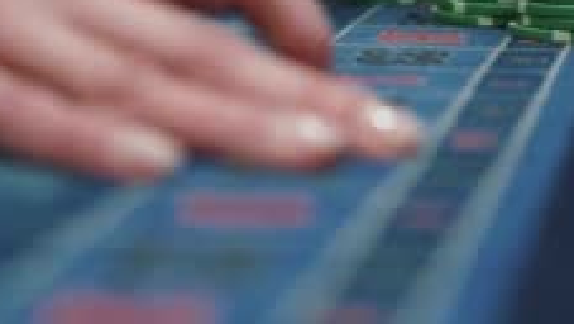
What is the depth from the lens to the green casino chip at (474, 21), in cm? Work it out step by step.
Opposite edges: (431, 18), (507, 23)
True size parallel to the image plane ≈ 2.3 cm
Apparent size = √((507 − 431)² + (23 − 18)²) = 76 px
Focal length ≈ 3490 px
Depth = focal length × true size ÷ apparent size = 3490 × 2.3 ÷ 76 = 105.6 cm
